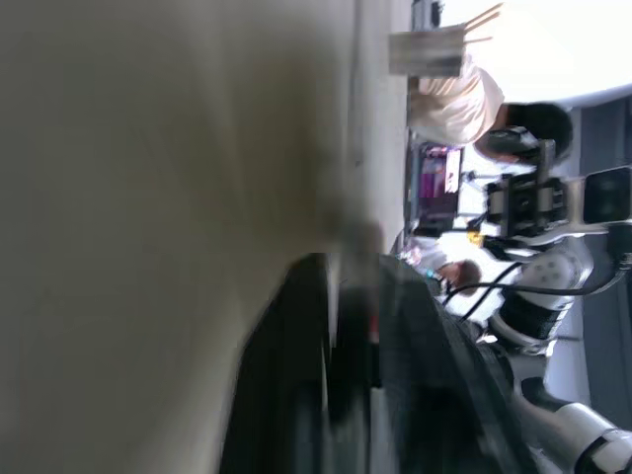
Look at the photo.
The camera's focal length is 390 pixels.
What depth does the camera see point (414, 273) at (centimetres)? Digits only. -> 7.9
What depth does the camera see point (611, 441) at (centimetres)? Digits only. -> 34.3
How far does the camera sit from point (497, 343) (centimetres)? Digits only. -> 41.8
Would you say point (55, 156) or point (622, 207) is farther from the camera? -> point (622, 207)
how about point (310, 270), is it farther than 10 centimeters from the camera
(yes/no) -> No
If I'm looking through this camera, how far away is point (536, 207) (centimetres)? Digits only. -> 32.8
